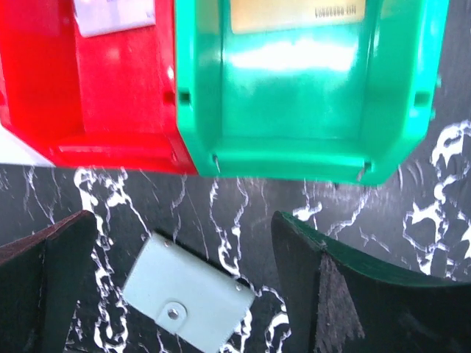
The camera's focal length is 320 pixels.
### The green bin at pixel [306, 73]: left or right of the hand?
Right

### How far past the fingertips, in the pointing direction, is the green bin at pixel [306, 73]? Answer in mm.
115 millimeters

### What's the forward offset of the gold card at pixel [315, 14] from the fingertips along the tool axis? Answer in mm.
136 millimeters

### Does the end effector need a leftward or rightward shift to align with the gold card at pixel [315, 14]?
Right

